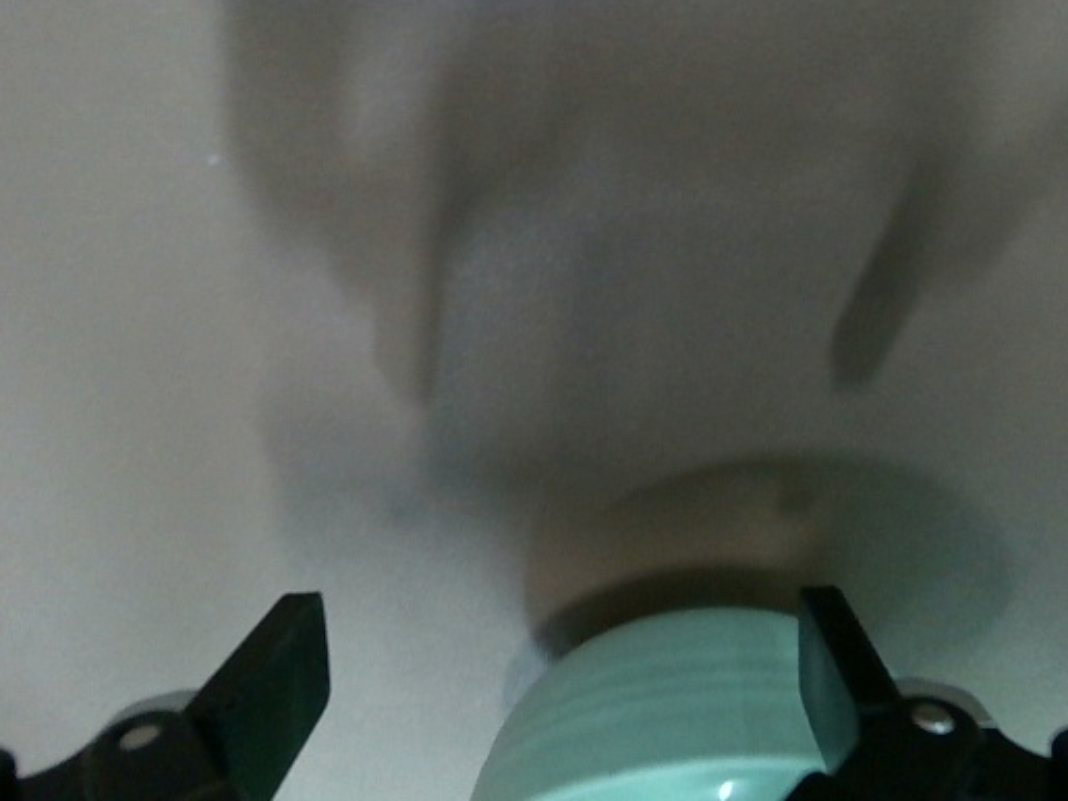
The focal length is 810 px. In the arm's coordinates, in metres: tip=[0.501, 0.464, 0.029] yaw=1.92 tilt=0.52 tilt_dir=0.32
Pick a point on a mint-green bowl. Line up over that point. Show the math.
Mint-green bowl: at (677, 706)
Going straight down, the gripper lands at: (573, 480)
Gap right in the picture ≈ 0.023 m
Gap up in the picture ≈ -0.022 m
Picture right, in the arm's axes = (cos(yaw), sin(yaw)) = (cos(1.92), sin(1.92)) = (-0.342, 0.940)
Picture up, in the arm's axes = (-sin(yaw), cos(yaw)) = (-0.940, -0.342)
Move = gap right · picture right + gap up · picture up = 0.023 · (-0.342, 0.940) + (-0.022) · (-0.940, -0.342) = (0.013, 0.029) m
New position = tip + move = (0.501, 0.464) + (0.013, 0.029) = (0.514, 0.493) m
Length of the move = √(0.013² + 0.029²) = 0.032 m
Lined up to begin with (within 0.02 m)? 0.032 ≥ 0.02, so no
